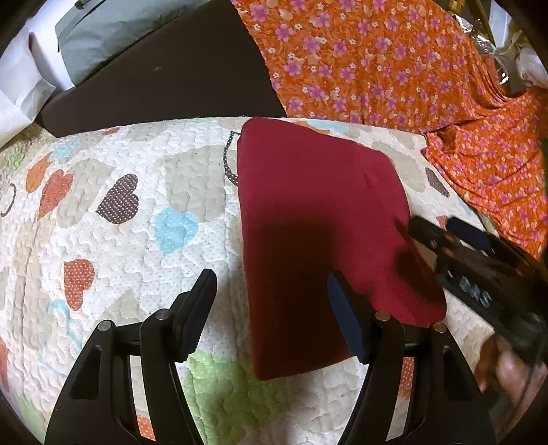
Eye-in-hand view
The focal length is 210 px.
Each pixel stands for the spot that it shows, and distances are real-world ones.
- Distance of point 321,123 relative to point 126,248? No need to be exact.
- 40 centimeters
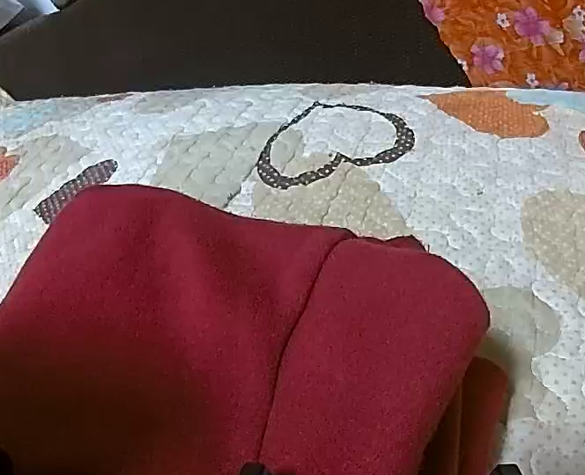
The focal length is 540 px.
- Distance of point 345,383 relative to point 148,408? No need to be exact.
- 6 centimeters
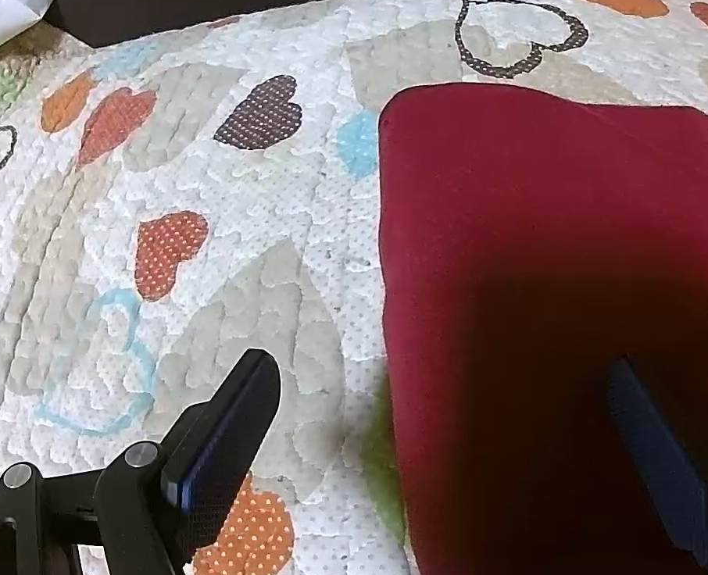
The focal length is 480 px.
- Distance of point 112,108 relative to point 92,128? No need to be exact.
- 3 centimeters
